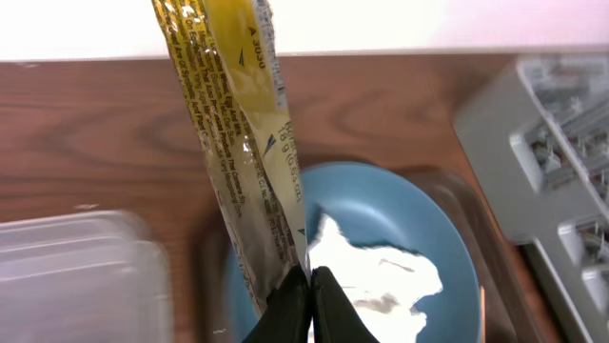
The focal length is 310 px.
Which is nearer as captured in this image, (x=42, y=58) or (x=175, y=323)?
(x=175, y=323)

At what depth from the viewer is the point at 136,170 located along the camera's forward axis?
0.29 m

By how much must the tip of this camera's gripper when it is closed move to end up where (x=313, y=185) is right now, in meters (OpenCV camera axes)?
(0.007, -0.022, 0.179)

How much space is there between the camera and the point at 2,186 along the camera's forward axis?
0.27m

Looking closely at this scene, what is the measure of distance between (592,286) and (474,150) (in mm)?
169

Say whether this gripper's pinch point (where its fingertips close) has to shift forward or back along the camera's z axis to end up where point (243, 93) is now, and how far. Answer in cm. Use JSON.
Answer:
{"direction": "back", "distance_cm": 2.1}

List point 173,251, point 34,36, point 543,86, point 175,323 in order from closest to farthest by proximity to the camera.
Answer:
point 175,323 < point 173,251 < point 34,36 < point 543,86

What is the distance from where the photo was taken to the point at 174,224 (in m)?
0.28

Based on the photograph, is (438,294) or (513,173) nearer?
(438,294)

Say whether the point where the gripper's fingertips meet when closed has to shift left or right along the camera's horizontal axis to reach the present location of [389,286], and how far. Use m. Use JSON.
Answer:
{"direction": "right", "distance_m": 0.074}

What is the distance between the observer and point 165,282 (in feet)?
0.84

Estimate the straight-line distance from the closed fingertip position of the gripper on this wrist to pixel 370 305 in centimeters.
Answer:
18.9

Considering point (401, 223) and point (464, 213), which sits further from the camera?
point (464, 213)

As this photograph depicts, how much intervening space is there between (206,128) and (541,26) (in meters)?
0.53

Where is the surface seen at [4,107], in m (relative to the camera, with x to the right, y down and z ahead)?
(-0.290, -0.062, 0.294)

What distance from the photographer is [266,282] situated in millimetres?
87

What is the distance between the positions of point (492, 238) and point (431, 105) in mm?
178

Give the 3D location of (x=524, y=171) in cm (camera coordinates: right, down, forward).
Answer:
(22.2, -0.1, 31.2)

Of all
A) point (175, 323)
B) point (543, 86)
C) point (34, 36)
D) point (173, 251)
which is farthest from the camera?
point (543, 86)

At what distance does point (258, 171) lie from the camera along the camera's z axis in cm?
7.9

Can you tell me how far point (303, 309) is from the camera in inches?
2.80

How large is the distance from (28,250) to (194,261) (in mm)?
130

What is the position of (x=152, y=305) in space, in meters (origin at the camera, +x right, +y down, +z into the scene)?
(-0.124, 0.107, 0.246)

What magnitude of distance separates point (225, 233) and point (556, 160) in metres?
0.31

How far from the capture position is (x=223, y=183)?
7.9 centimetres

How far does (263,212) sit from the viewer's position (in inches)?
3.22

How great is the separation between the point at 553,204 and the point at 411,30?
251mm
